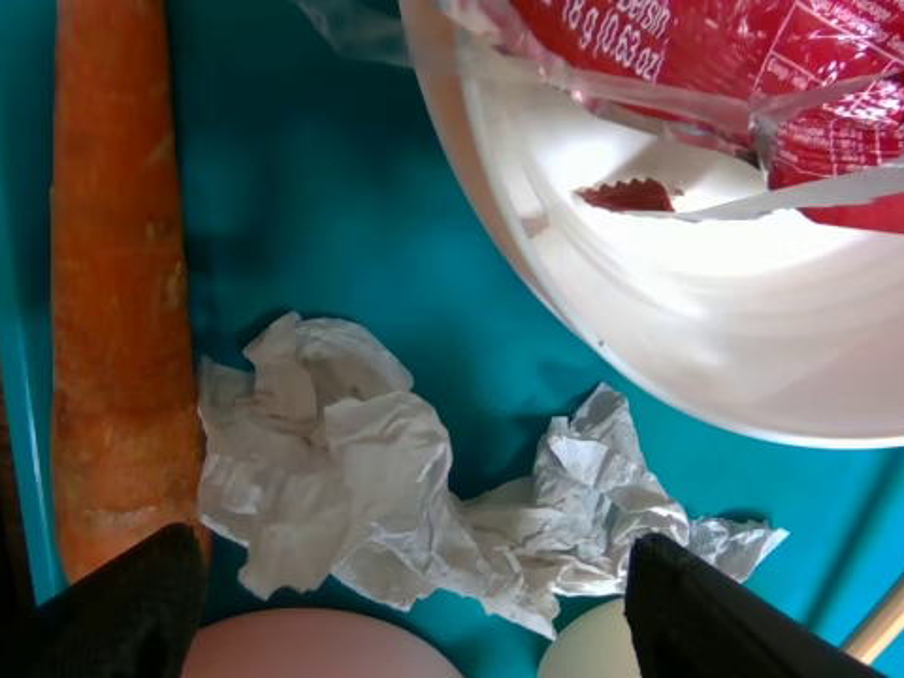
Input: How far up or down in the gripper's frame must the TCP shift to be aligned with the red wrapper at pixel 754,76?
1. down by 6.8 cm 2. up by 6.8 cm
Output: 2
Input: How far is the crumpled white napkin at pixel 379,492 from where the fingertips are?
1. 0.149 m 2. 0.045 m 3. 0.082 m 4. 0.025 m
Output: 4
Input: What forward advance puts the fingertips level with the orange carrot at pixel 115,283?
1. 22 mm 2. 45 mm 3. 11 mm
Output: 1
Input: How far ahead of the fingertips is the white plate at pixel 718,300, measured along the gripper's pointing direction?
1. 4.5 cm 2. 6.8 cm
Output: 1
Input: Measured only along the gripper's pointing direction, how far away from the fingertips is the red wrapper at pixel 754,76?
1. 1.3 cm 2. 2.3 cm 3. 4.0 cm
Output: 2
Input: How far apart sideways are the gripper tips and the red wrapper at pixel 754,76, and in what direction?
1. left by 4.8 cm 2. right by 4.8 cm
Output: 2
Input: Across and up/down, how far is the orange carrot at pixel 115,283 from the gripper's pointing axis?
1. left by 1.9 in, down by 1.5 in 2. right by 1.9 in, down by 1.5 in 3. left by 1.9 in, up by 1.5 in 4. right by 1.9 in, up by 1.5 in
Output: 3
